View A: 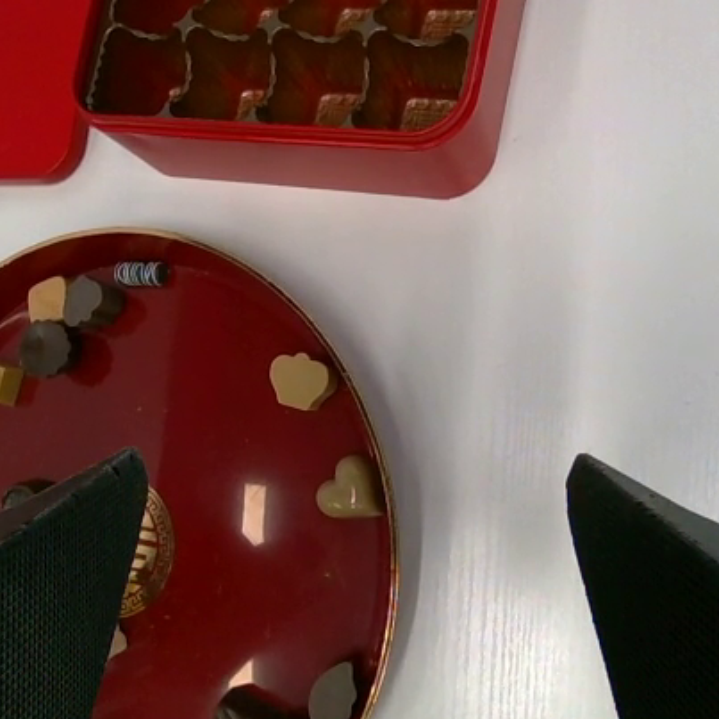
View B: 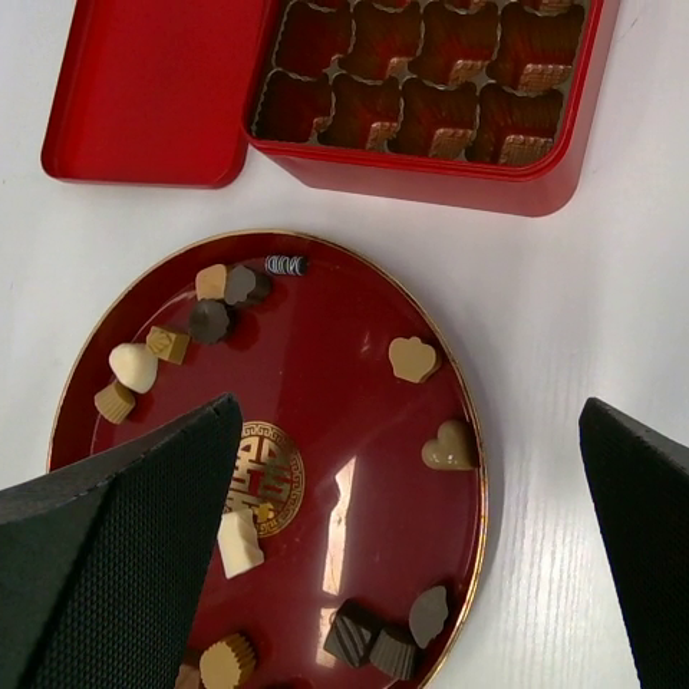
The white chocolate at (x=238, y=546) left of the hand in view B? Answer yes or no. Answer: Yes.
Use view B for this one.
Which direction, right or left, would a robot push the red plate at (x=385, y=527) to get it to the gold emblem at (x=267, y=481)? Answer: Left.
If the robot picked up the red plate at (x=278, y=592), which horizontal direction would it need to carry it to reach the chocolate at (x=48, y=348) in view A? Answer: Left.
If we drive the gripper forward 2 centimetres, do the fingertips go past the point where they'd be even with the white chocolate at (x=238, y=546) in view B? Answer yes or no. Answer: No.
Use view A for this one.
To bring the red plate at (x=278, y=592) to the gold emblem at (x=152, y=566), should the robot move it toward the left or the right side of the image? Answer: Left.
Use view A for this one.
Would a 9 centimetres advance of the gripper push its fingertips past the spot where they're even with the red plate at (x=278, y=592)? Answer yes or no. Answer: Yes.
